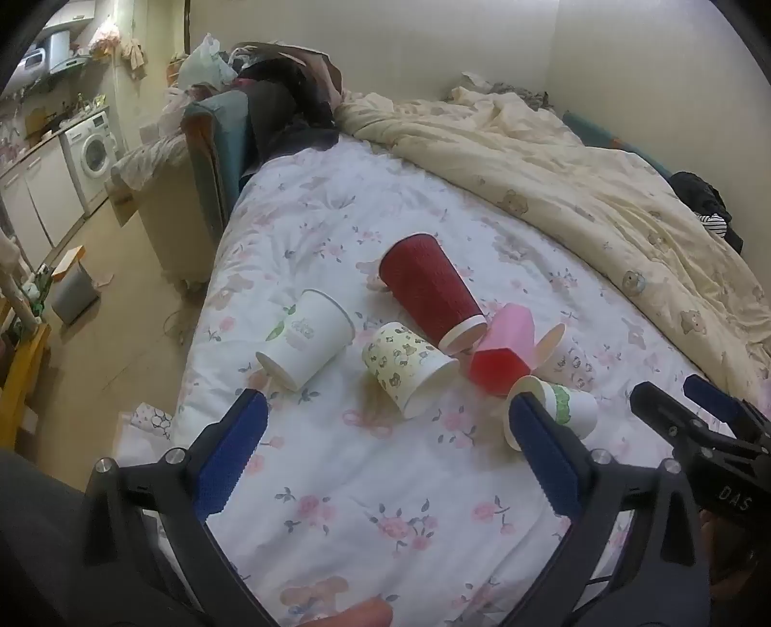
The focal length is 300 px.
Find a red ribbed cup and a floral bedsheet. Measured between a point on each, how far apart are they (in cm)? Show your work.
Red ribbed cup: pixel (416, 268), depth ≈ 31.9 cm
Floral bedsheet: pixel (352, 503), depth ≈ 20.1 cm
Gap in the image plane ≈ 20.9 cm
Depth gap = 31.9 − 20.1 = 11.8 cm
Total distance = √(gap in the image plane² + depth gap²) = √(20.9² + 11.8²) = 24.0 cm
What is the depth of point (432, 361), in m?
0.24
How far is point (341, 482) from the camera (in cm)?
21.3
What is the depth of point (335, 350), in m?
0.28
